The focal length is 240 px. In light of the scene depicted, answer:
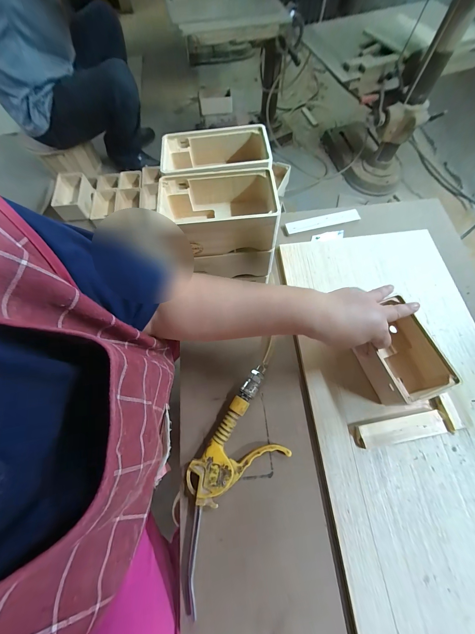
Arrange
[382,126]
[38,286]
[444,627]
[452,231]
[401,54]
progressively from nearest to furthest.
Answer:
[38,286] < [444,627] < [452,231] < [401,54] < [382,126]

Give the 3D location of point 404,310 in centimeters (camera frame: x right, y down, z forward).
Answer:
(20.2, -0.8, 28.7)

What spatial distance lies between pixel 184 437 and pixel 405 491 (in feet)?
0.895

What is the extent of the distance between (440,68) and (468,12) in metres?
0.111

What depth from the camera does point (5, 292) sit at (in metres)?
0.133

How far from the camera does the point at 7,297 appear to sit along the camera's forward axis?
0.134 meters

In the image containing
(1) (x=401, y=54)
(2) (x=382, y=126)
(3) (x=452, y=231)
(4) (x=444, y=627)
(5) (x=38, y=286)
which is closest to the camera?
(5) (x=38, y=286)

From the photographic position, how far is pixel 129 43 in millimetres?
1665

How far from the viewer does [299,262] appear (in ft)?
1.307

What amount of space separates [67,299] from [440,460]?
0.424 meters

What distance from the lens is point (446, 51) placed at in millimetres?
661

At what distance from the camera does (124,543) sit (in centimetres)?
16.3

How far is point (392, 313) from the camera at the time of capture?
0.902 ft

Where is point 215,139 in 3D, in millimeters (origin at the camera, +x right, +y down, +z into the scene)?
(-27, -222, 297)

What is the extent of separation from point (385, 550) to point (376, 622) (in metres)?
0.060

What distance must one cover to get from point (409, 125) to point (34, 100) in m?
1.222

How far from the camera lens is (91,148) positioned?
1018 mm

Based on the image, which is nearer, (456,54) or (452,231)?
(452,231)

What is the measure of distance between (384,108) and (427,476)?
3.432 ft

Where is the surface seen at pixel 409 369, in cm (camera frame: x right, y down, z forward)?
(22.8, 6.9, 31.2)

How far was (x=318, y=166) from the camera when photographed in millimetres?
1118

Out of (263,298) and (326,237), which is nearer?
(263,298)

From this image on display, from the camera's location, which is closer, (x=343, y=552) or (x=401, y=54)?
(x=343, y=552)
